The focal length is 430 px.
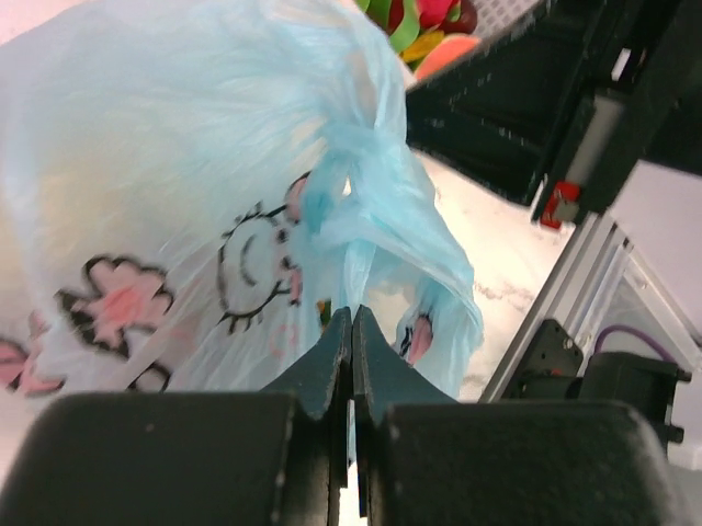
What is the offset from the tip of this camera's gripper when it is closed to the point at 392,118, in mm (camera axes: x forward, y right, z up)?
(19, 15, 76)

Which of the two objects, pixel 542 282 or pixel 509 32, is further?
pixel 542 282

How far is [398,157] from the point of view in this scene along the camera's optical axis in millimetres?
162

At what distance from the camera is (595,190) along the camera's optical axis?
0.143 meters

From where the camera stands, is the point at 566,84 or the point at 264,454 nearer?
the point at 264,454

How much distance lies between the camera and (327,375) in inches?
3.53

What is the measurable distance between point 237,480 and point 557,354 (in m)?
0.516

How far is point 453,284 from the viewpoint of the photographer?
16.2cm

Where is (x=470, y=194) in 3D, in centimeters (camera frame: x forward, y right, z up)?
(48.1, 12.6, 7.9)

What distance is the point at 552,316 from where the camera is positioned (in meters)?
0.502

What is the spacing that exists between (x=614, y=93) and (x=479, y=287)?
350mm

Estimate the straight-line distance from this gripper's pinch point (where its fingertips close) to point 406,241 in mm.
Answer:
34

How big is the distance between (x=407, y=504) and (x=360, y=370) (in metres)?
0.063

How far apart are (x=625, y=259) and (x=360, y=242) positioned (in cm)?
57.3

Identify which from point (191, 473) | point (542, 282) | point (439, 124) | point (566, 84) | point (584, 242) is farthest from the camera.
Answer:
point (584, 242)

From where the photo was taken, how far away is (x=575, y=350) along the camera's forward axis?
1.633 feet

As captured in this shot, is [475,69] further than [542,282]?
No

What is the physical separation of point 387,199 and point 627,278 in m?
0.564

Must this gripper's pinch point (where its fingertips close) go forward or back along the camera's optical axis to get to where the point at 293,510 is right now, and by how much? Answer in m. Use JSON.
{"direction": "back", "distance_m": 0.109}

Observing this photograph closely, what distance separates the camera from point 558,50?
141 millimetres

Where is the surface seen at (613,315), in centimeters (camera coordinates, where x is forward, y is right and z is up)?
(55.8, 33.6, -6.6)

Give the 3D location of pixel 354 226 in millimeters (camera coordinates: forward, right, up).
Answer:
(162, -1, 14)

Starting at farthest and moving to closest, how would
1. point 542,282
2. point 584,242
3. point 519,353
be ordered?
point 584,242
point 542,282
point 519,353

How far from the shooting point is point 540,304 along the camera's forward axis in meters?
0.499

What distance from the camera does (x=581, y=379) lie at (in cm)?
39.5

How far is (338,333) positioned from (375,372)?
0.029 m

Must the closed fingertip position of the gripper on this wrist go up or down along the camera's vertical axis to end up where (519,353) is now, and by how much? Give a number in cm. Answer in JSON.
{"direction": "down", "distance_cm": 7.8}
